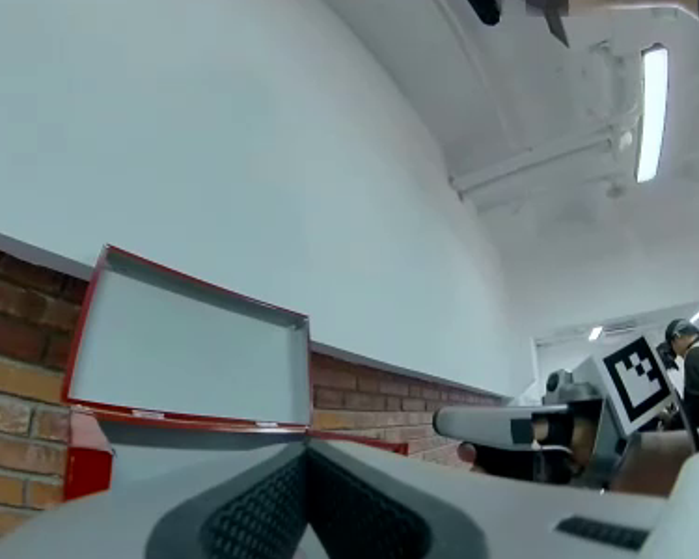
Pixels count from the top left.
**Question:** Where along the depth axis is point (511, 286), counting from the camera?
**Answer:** roughly 3.27 meters

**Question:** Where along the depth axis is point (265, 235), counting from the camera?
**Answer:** roughly 0.53 meters

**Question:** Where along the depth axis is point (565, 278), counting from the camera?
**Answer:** roughly 2.96 meters

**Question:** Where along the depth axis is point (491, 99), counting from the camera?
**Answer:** roughly 1.74 meters

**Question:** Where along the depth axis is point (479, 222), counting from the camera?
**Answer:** roughly 2.72 meters

